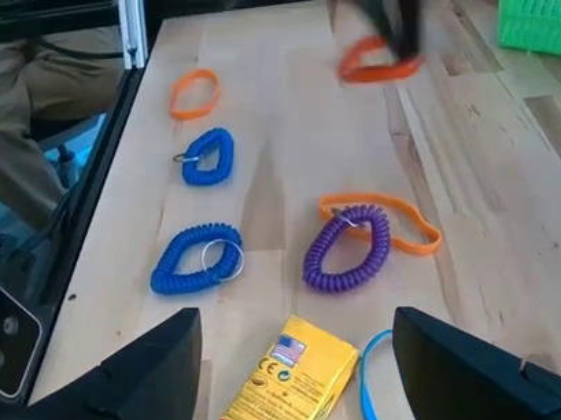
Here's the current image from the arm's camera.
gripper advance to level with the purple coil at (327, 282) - 12.3 centimeters
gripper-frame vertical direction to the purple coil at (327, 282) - down
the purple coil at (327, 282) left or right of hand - right
